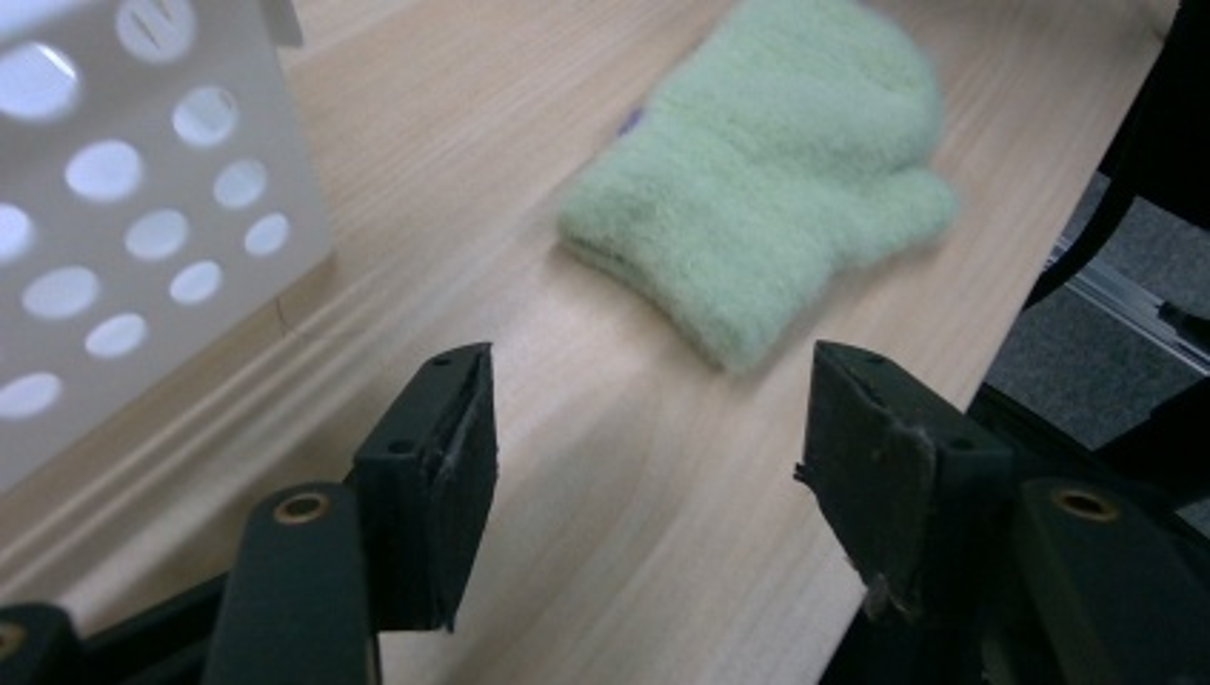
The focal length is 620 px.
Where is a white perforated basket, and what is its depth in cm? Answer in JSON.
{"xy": [129, 212], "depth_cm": 8.9}
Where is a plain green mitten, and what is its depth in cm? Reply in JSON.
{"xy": [757, 212], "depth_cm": 14.9}
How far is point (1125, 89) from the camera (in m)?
0.220
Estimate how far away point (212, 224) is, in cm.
10.3
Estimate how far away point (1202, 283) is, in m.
1.083
